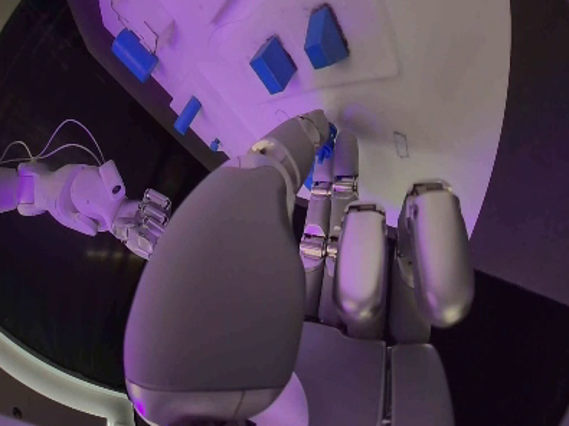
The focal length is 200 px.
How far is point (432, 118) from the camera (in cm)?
8.3
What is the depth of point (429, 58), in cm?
6.3
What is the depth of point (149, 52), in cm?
18.6
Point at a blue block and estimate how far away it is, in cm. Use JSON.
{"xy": [271, 62], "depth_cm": 9.7}
